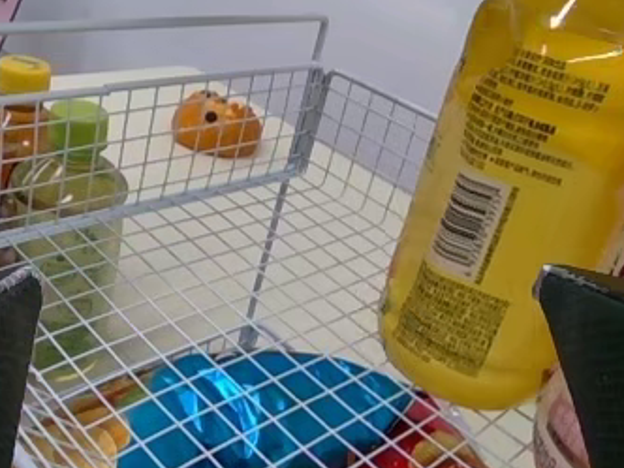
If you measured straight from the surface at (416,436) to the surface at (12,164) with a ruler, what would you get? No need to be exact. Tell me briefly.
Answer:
About 20 centimeters.
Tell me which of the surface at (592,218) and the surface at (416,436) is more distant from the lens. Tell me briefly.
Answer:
Probably the surface at (416,436).
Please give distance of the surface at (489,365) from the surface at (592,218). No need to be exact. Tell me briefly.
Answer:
Around 5 centimeters, point to point.
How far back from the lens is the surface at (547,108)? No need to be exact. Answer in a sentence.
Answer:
That's 19 centimeters.
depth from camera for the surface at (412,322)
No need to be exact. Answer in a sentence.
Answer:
I'd estimate 23 centimeters.
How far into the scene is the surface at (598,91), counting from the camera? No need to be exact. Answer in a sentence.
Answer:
The camera is 19 centimeters from the surface at (598,91).
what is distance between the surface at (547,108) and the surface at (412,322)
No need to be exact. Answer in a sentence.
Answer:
I'd say 8 centimeters.
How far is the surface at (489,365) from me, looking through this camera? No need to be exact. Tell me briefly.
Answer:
Maybe 23 centimeters.
